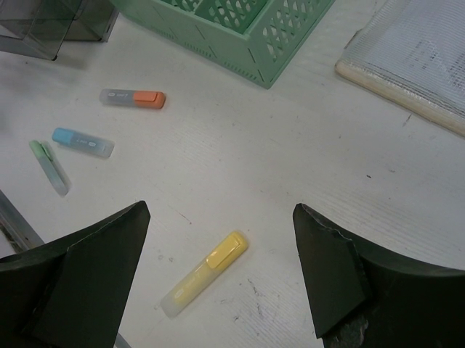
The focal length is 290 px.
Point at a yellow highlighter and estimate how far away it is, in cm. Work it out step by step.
Location: (235, 244)
Opposite edges: (196, 266), (211, 281)
Size in the image = √((211 − 196)² + (281 − 266)²) = 21 px
True size ≈ 2.3 cm
Depth = focal length × true size / size in the image = 290 × 2.3 / 21 = 31.8 cm
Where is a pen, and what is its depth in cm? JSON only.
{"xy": [42, 155], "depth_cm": 44.3}
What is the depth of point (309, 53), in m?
0.34
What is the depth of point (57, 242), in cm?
9.2
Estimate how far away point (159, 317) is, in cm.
32.0
